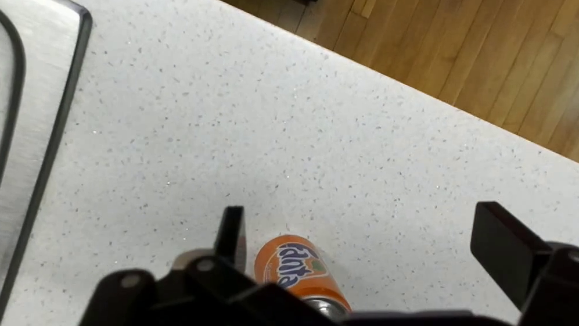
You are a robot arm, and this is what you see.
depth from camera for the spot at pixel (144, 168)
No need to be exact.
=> 33 cm.
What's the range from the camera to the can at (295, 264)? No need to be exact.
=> 30 cm.
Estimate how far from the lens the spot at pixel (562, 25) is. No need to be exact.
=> 135 cm.
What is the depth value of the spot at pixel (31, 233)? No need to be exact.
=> 32 cm.
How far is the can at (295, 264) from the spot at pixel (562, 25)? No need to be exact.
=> 143 cm.
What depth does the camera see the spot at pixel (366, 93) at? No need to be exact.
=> 35 cm.
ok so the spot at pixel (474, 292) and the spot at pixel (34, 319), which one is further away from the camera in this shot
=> The spot at pixel (474, 292).
